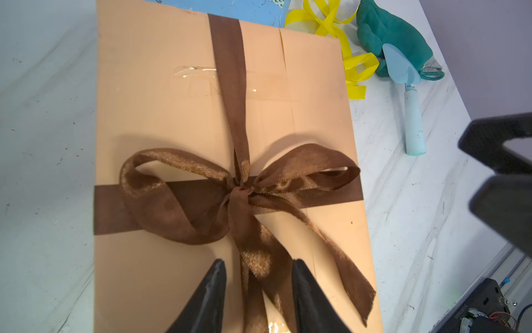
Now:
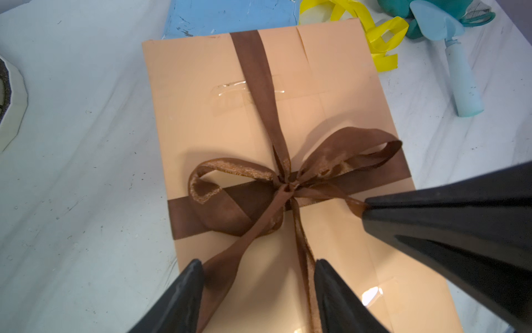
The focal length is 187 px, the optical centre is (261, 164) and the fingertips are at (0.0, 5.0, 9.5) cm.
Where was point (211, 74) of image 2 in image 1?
[178, 51]
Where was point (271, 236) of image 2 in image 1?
[214, 243]
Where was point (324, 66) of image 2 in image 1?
[300, 77]
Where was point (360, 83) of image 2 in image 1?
[329, 102]
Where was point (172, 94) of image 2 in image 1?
[124, 61]
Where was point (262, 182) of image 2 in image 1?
[214, 182]
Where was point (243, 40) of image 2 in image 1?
[221, 25]
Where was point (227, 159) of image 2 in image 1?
[176, 152]
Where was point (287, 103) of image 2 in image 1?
[257, 103]
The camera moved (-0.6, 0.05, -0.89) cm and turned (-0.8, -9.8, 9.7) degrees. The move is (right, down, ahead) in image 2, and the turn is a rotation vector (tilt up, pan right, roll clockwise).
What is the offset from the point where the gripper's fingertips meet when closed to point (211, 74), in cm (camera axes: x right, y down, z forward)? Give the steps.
Match in image 1: (178, 51)
Lens distortion: small
Corrected for the turn = (178, 51) rotated by (0.8, 9.8, -9.7) degrees = (197, 67)
Disparity in x = 197 − 211 = -14 px
Pixels from centre = 197 − 261 = -64 px
Depth = (focal length × move right − pixels from centre × move ahead) / disparity = (187 × (-0.6) − (-64) × (-0.89)) / (-14) = (-112.2 − 56.96) / (-14) = -169.16 / (-14) = 12.1 cm
Right of the camera ≈ -3.2 cm
Down from the camera ≈ -5.5 cm
Offset = (right, down, depth) − fingertips = (-3.2, -5.5, 12.1) − (0.0, 5.0, 9.5) = (-3.2, -10.5, 2.6) cm
Is that point where the fingertips would close? no
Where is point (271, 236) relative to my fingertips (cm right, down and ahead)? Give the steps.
Match in image 1: (214, 243)
Lens distortion: small
Corrected for the turn = (214, 243) rotated by (0.8, 9.8, -9.7) degrees = (260, 242)
Disparity in x = 260 − 271 = -11 px
Pixels from centre = 260 − 261 = -1 px
Depth = (focal length × move right − pixels from centre × move ahead) / disparity = (187 × (-0.6) − (-1) × (-0.89)) / (-11) = (-112.2 − 0.89) / (-11) = -113.09 / (-11) = 10.3 cm
Right of the camera ≈ 0.5 cm
Down from the camera ≈ 3.7 cm
Offset = (right, down, depth) − fingertips = (0.5, 3.7, 10.3) − (0.0, 5.0, 9.5) = (0.5, -1.3, 0.8) cm
Is that point where the fingertips would close? maybe
